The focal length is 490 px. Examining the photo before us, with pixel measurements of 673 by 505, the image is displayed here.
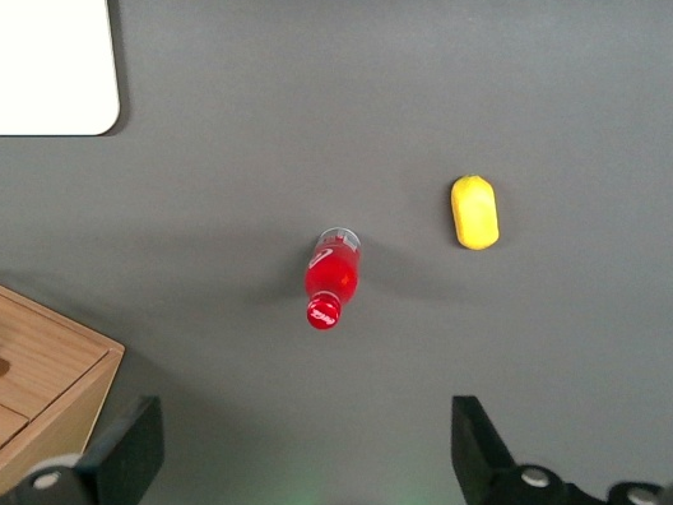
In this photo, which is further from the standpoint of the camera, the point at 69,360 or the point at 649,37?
the point at 69,360

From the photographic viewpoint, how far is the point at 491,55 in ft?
1.66

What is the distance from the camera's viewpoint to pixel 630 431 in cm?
63.5

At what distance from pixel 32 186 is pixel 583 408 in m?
0.74

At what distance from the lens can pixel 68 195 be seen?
1.927ft

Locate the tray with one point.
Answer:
(9, 33)

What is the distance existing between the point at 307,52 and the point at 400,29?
0.330 ft

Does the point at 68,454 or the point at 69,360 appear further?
the point at 68,454

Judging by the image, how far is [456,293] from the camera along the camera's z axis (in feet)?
1.94

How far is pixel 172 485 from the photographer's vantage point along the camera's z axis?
28.05 inches

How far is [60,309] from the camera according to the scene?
0.64 metres

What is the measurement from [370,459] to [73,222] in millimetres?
494

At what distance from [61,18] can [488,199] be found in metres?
0.50

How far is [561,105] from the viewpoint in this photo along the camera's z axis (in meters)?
0.52

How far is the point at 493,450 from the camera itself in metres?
0.11

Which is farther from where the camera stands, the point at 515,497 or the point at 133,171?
the point at 133,171

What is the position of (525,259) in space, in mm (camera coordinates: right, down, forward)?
(220, 8, 573)

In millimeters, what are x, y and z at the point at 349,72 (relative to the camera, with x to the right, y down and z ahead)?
(14, -194, 521)
